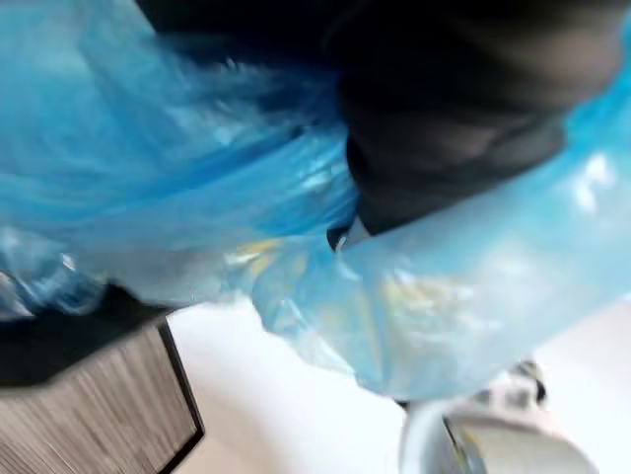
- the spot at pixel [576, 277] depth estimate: 82 mm
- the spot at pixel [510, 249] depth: 75 mm
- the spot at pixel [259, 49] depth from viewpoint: 73 mm
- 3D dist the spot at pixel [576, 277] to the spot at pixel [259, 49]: 102 mm
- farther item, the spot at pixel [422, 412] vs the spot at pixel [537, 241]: the spot at pixel [422, 412]
